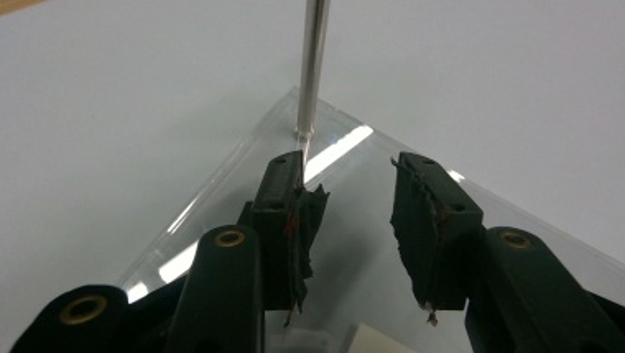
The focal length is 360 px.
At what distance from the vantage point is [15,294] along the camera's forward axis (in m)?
0.106

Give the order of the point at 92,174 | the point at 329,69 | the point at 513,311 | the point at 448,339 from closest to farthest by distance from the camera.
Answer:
the point at 513,311 < the point at 448,339 < the point at 92,174 < the point at 329,69

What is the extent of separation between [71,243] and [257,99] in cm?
8.3

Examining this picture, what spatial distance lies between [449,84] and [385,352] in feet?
0.381

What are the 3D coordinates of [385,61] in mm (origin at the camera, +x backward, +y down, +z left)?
(-164, -53, -34)

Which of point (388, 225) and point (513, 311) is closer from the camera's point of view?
point (513, 311)

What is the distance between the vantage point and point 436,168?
9.2cm

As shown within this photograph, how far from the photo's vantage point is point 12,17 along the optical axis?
159 millimetres

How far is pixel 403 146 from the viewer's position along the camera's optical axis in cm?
14.2

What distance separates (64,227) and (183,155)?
0.144 feet

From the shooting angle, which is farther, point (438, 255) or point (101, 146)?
point (101, 146)

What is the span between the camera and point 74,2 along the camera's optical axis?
0.166 m

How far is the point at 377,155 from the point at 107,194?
98 millimetres

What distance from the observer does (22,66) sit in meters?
0.146

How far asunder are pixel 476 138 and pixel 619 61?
104 millimetres

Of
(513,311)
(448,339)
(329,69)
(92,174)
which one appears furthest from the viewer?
(329,69)

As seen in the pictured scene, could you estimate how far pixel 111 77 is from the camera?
14.7 centimetres

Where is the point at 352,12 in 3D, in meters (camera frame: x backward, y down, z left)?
(-0.179, -0.084, -0.021)

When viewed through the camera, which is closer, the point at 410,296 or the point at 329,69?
the point at 410,296

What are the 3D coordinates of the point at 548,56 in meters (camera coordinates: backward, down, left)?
(-0.176, -0.060, -0.119)

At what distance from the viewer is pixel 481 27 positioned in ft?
0.598

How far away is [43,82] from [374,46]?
14.2 cm

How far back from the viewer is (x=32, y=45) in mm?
152
